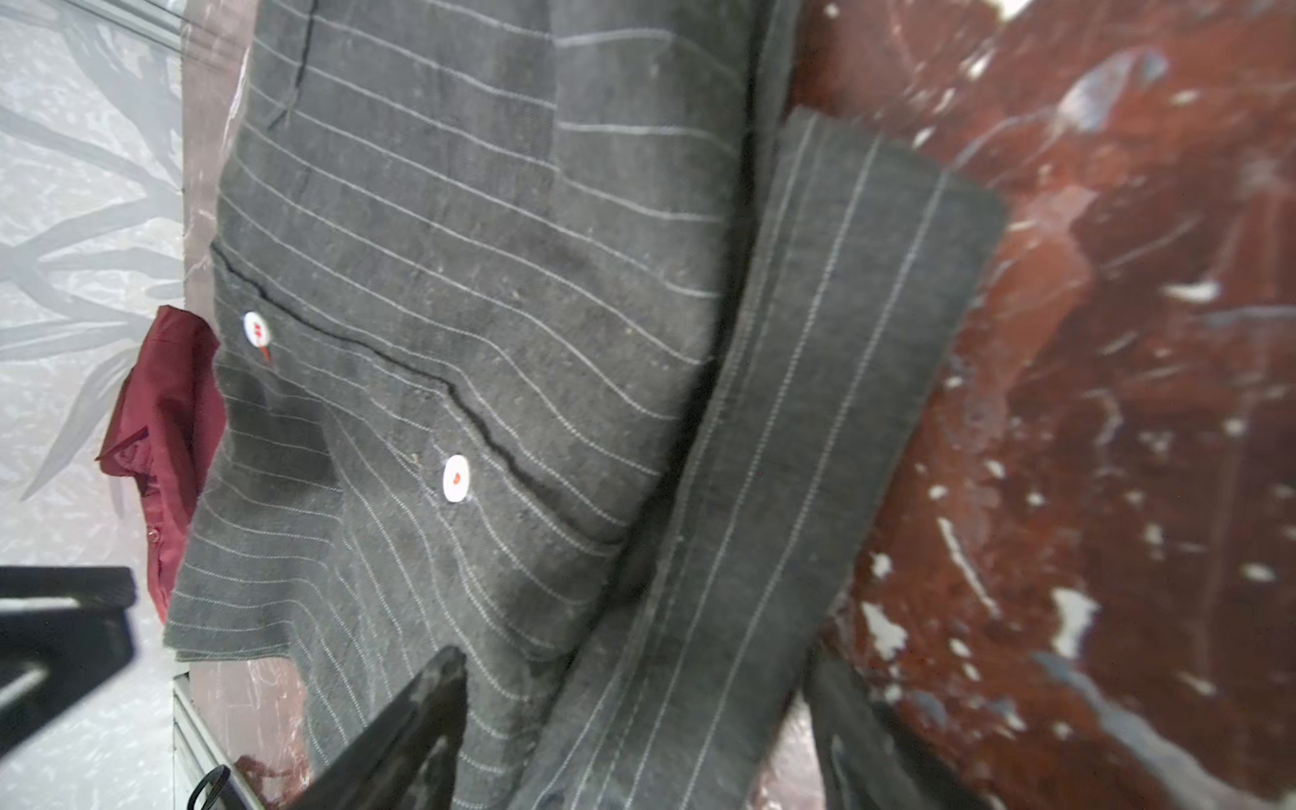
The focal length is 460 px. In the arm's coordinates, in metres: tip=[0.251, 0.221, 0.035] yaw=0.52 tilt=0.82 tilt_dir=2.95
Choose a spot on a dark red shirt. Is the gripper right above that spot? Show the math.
Dark red shirt: pixel (167, 420)
Where the gripper would land: (635, 662)
Offset right in the image ~ -0.432 m
Offset up in the image ~ 0.050 m
Image right, in the arm's axes = (cos(yaw), sin(yaw)) = (cos(0.52), sin(0.52)) = (0.868, 0.497)
Image up, in the arm's axes = (-sin(yaw), cos(yaw)) = (-0.497, 0.868)
Move = offset right * image right + offset up * image up = -0.432 * (0.868, 0.497) + 0.050 * (-0.497, 0.868) = (-0.400, -0.171) m
Goal = tip + move = (0.251, 0.221) + (-0.400, -0.171) = (-0.149, 0.050) m
Distance to move = sqrt((-0.400)**2 + (-0.171)**2) = 0.435 m
Lined up (within 0.02 m)? 0.435 >= 0.02, so no
